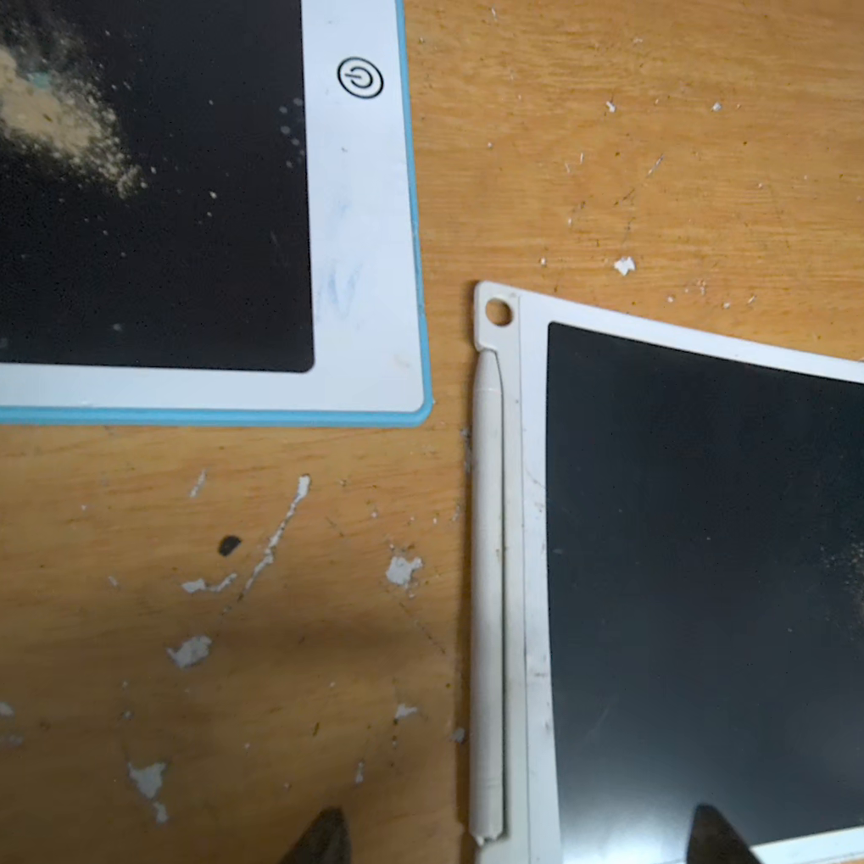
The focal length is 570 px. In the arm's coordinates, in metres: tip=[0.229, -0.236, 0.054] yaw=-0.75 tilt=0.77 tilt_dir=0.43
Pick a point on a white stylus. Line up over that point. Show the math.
White stylus: pixel (489, 387)
Spot straight below the gripper: (440, 778)
Gap right in the picture ≈ 0.010 m
Gap up in the picture ≈ 0.094 m
Picture right, in the arm's axes = (cos(yaw), sin(yaw)) = (cos(-0.75), sin(-0.75)) = (0.732, -0.682)
Picture up, in the arm's axes = (-sin(yaw), cos(yaw)) = (0.682, 0.732)
Move = gap right × picture right + gap up × picture up = 0.010 × (0.732, -0.682) + 0.094 × (0.682, 0.732) = (0.071, 0.062) m
New position = tip + move = (0.229, -0.236) + (0.071, 0.062) = (0.300, -0.174) m
Length of the move = √(0.071² + 0.062²) = 0.094 m
Lined up before the move (within 0.02 m)? 0.094 ≥ 0.02, so no
